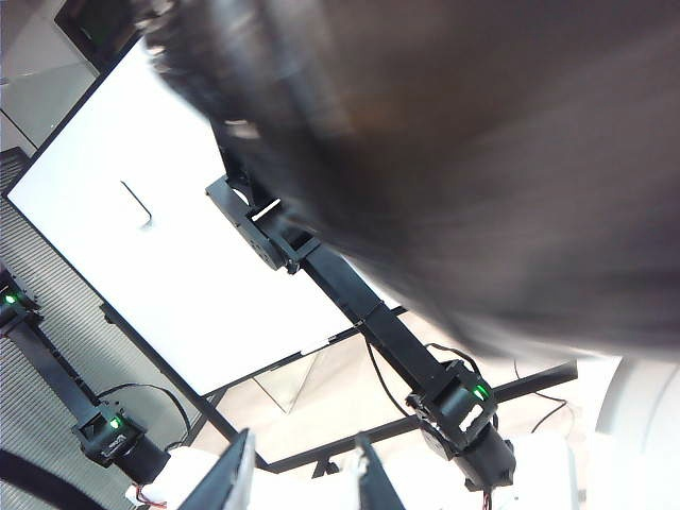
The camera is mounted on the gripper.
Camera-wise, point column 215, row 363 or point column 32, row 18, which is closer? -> Point column 215, row 363 is in front.
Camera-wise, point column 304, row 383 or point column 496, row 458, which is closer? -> Point column 496, row 458 is in front.
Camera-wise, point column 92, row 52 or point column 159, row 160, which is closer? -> Point column 159, row 160 is in front.
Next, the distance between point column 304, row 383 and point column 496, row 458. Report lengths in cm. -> I get 231 centimetres.
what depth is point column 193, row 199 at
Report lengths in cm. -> 122 centimetres from the camera.
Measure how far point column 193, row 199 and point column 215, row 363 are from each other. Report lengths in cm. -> Looks like 52 centimetres.
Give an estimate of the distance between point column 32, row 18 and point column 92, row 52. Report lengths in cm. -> Estimated: 35 centimetres.
